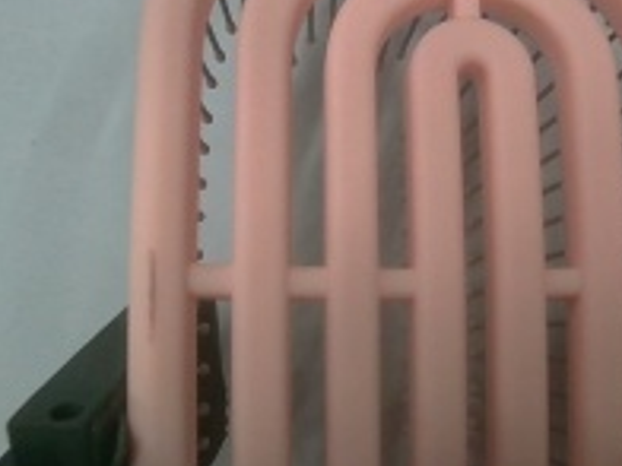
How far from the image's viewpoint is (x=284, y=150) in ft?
0.22

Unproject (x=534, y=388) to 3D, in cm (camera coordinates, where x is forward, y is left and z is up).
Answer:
(6.4, -2.2, -1.5)

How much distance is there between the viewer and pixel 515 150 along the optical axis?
0.225 ft

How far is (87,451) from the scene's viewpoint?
6.2 cm

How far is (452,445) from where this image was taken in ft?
0.21

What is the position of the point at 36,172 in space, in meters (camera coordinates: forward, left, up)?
(0.115, 0.043, 0.009)

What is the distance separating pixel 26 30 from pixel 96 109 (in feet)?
0.06

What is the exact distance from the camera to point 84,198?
0.373 feet

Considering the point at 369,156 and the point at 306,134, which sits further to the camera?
the point at 306,134

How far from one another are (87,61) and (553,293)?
85 millimetres

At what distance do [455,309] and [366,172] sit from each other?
1.6 cm

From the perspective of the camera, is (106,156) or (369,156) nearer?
(369,156)

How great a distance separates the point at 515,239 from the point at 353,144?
0.02 metres

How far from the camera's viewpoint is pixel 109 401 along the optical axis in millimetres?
66

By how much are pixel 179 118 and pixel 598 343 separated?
46 millimetres

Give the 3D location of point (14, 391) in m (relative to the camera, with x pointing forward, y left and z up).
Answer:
(0.109, 0.045, -0.024)

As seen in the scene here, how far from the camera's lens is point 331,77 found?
0.231ft

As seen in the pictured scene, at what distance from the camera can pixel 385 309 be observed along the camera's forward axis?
0.224ft

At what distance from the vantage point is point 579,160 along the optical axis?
6.8 cm

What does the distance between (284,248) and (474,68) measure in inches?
1.11

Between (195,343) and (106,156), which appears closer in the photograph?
(195,343)
